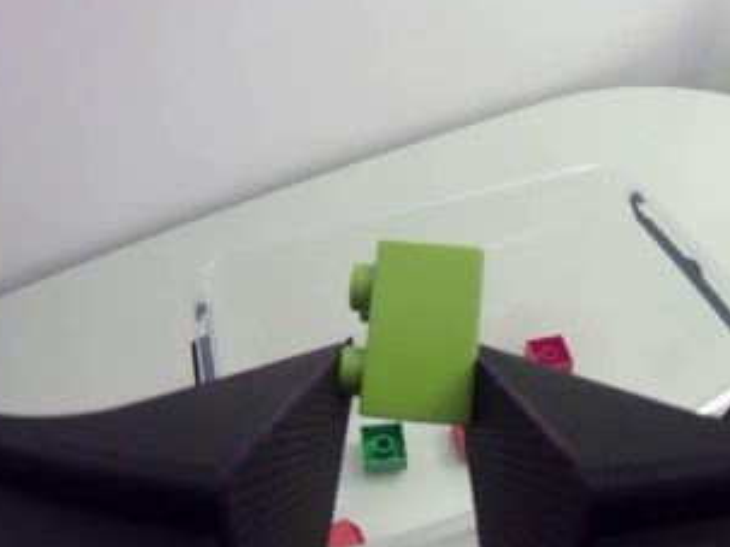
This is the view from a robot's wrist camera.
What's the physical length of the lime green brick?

The maximum extent of the lime green brick is roughly 0.032 m.

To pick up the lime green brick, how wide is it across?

The real-world width of the lime green brick is close to 0.020 m.

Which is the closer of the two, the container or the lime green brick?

In the depth comparison of the container and the lime green brick, the closer one is the lime green brick.

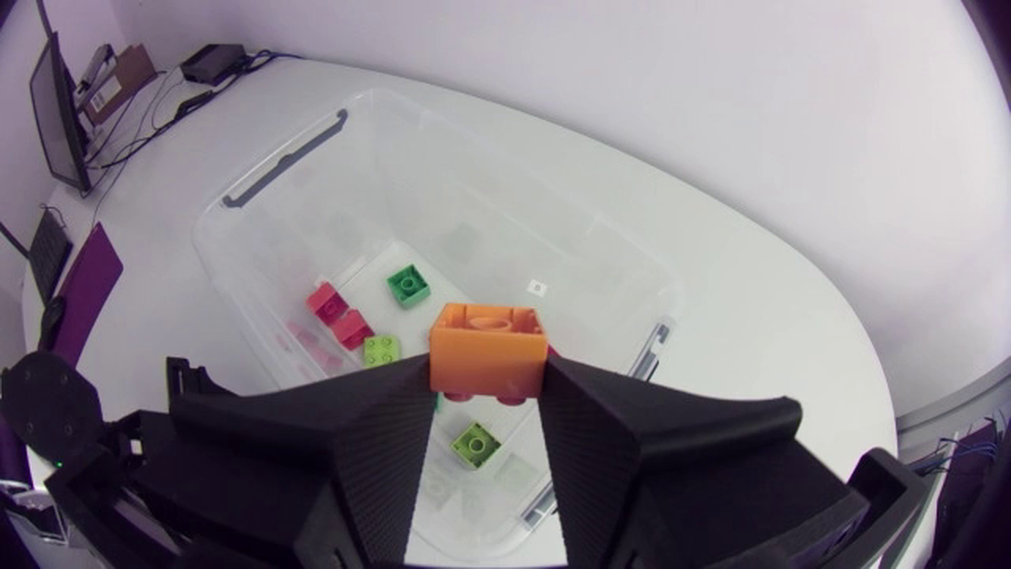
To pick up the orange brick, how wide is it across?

The real-world width of the orange brick is close to 0.030 m.

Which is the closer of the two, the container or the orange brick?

In the depth comparison of the container and the orange brick, the closer one is the orange brick.

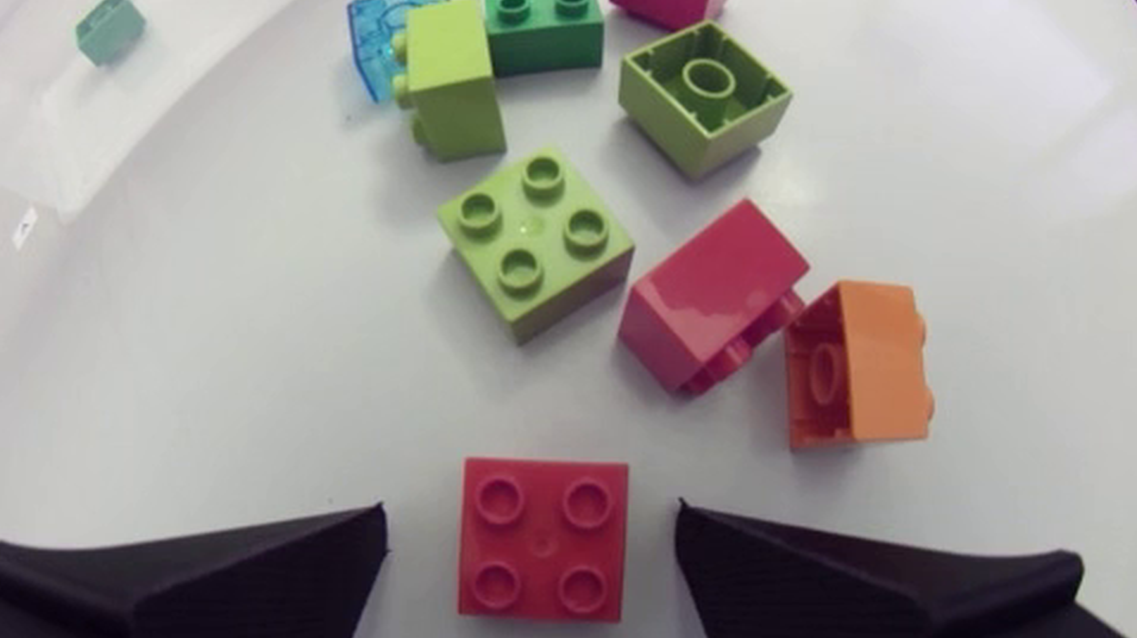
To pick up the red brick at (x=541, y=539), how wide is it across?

The real-world width of the red brick at (x=541, y=539) is close to 0.031 m.

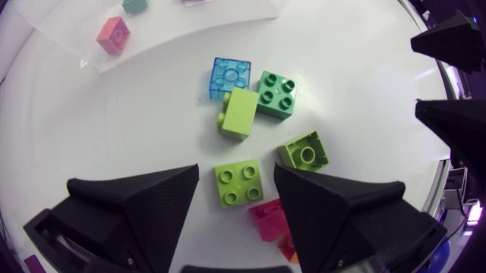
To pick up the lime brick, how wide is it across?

The real-world width of the lime brick is close to 0.032 m.

